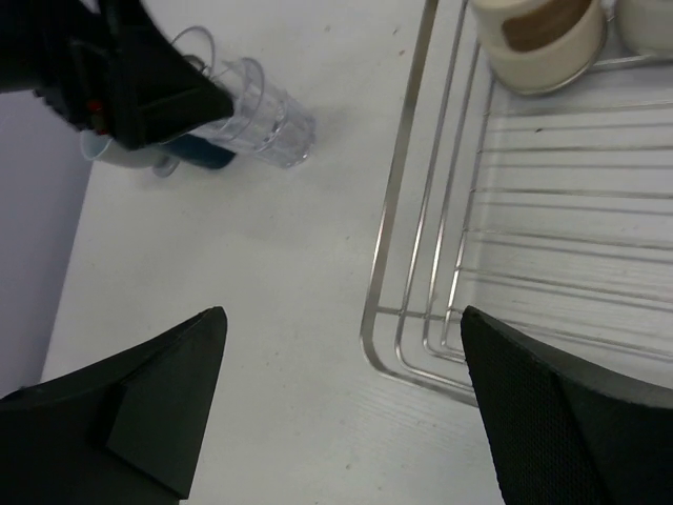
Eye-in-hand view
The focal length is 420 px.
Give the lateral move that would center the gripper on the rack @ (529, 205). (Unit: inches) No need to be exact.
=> right 5 in
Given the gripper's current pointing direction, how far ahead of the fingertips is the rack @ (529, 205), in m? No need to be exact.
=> 0.14 m
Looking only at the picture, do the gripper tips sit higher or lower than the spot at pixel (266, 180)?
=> lower
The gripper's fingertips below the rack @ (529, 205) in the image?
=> yes
